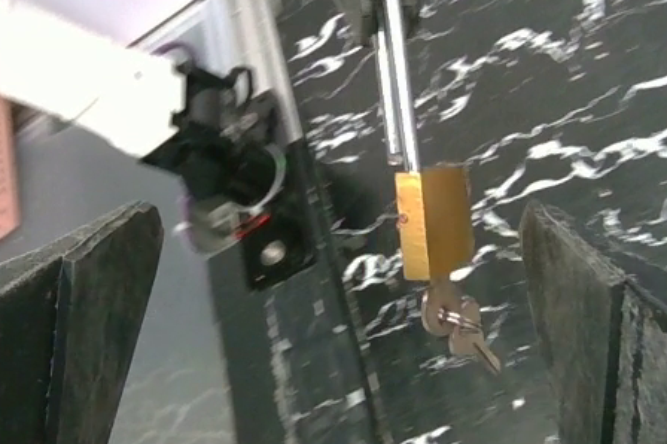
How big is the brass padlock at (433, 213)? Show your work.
Physical size ≈ 2.6 cm
Edges: (428, 168), (442, 279)
Size in pixels = √((442 − 428)² + (279 − 168)²) = 112 px
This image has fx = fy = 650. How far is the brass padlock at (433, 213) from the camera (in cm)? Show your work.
Distance from the camera = focal length × physical size / size in pixels = 650 × 2.6 / 112 = 15.1 cm
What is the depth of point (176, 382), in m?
0.563
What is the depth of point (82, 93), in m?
0.437
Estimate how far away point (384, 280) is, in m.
0.502
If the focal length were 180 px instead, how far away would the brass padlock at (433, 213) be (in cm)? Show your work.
Distance from the camera = focal length × physical size / size in pixels = 180 × 2.6 / 112 = 4.2 cm
